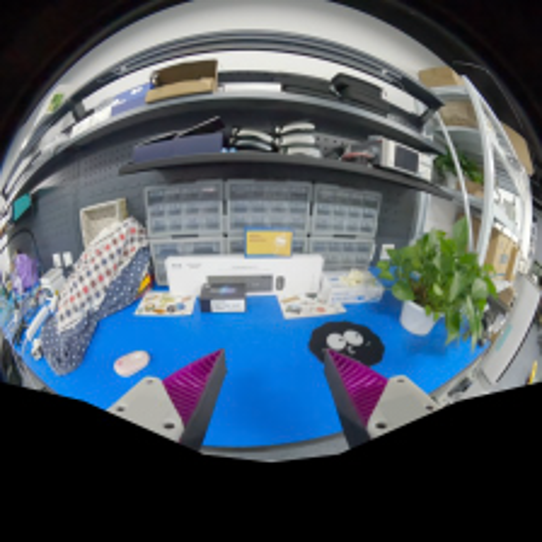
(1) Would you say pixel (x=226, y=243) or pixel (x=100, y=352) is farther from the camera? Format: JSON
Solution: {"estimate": "pixel (x=226, y=243)"}
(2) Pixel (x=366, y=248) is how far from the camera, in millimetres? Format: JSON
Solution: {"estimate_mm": 796}
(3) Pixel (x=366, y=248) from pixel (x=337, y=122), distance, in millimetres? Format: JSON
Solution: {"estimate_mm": 556}
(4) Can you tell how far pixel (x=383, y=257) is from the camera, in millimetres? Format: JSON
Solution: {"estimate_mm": 1007}
